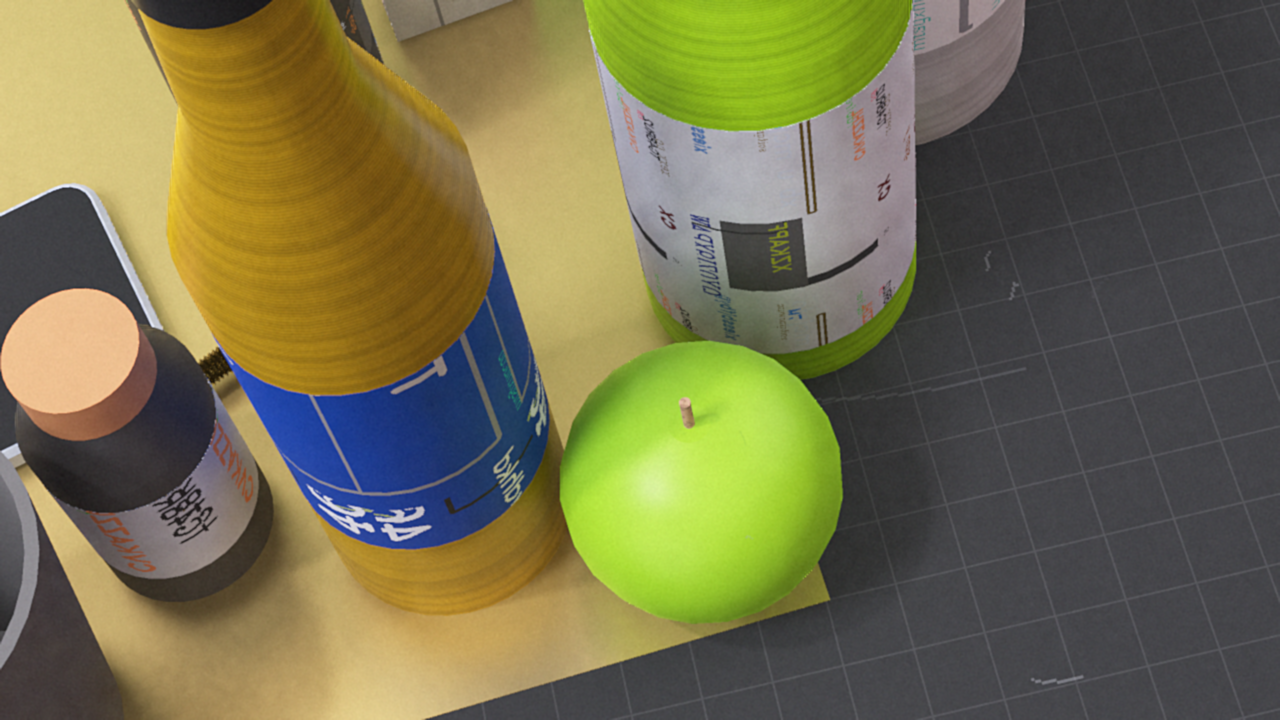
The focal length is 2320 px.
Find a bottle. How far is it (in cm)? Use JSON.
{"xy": [135, 446], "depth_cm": 50.0}
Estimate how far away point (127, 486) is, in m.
0.504
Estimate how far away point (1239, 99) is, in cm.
59.3
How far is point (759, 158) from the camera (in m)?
0.480
